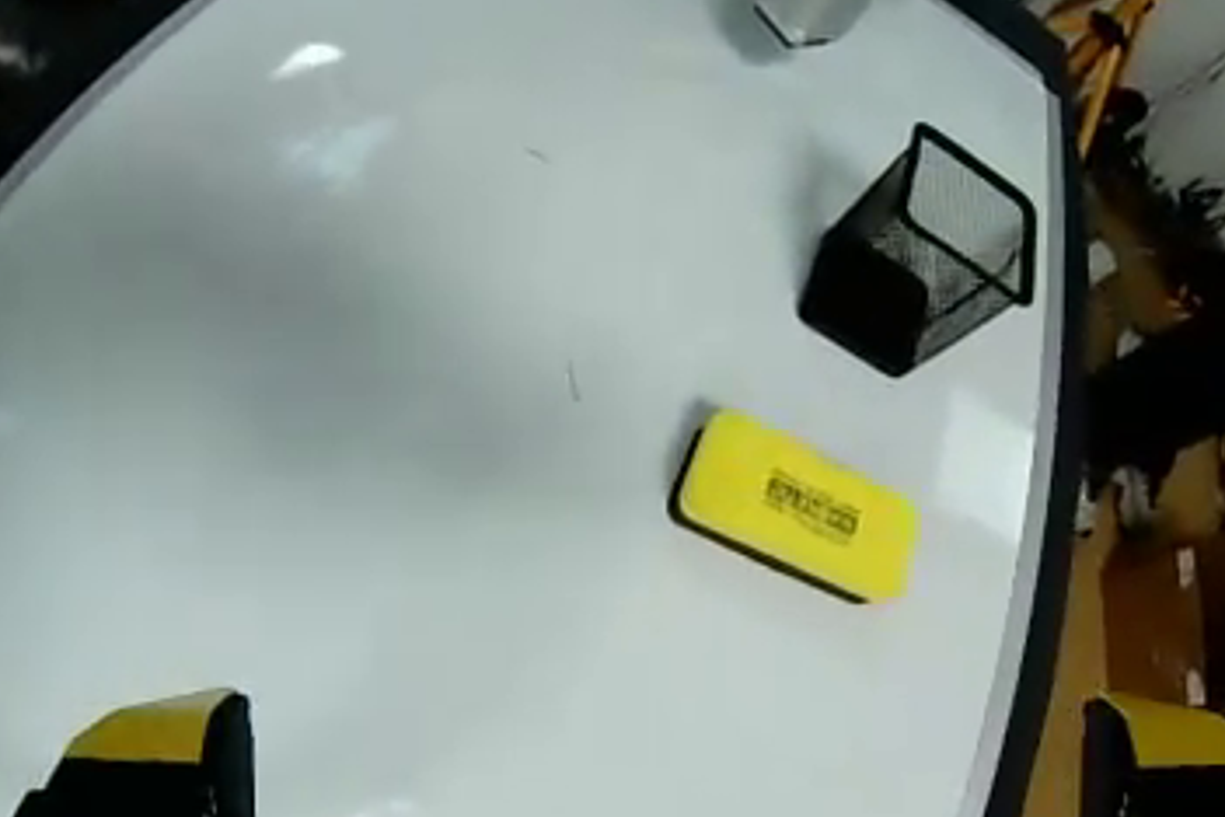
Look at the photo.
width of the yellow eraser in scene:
5.1 centimeters.
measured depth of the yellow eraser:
30.0 centimeters.
